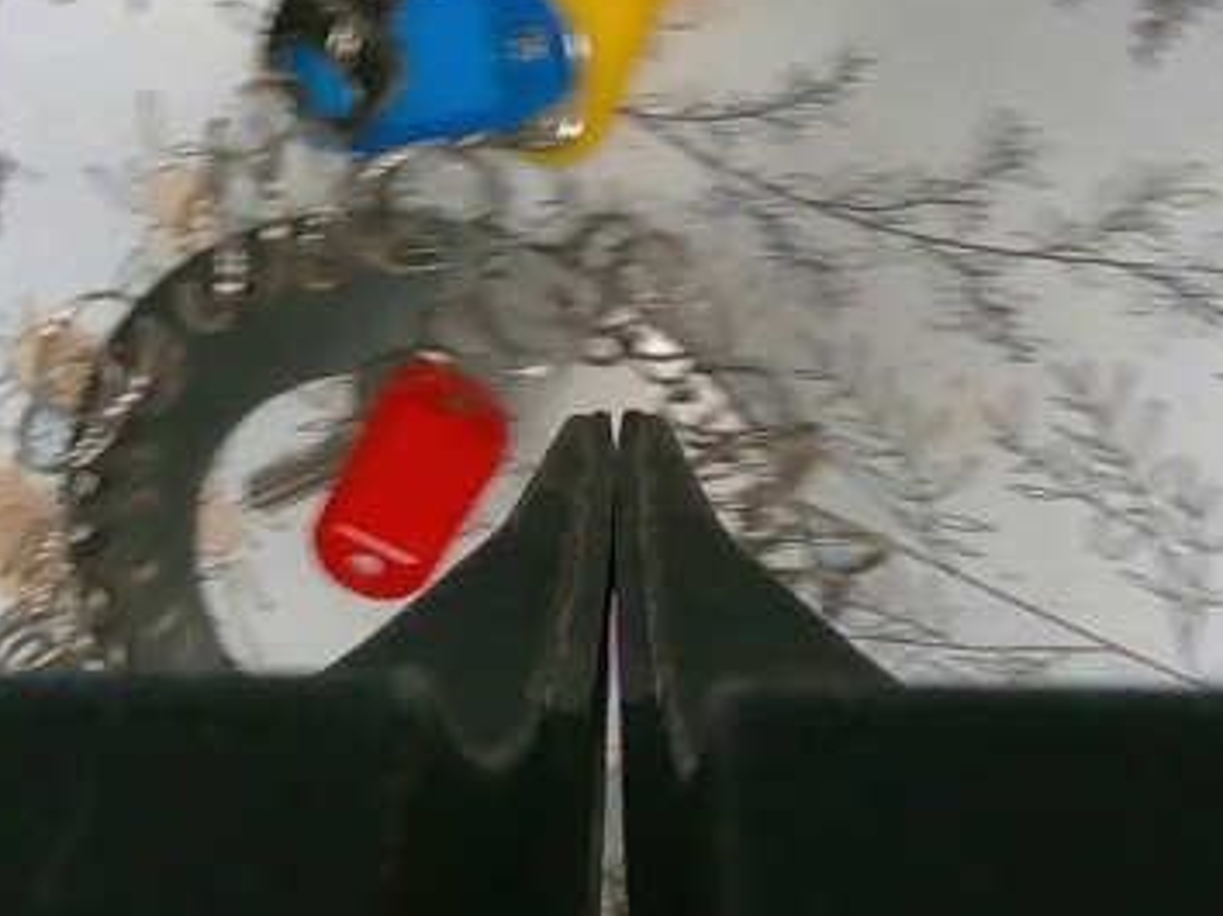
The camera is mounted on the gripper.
On the screen, which way vertically is the red key near <426, 454> from the blue tag near <485, 63>? Up or down?
Down.

With an aperture of 10 mm, is the gripper wide enough for the red key near <426, 454>? (Y/N)
N.

With the gripper camera fixed, should the red key near <426, 454> be shifted right or left to centre it horizontally?
Right.

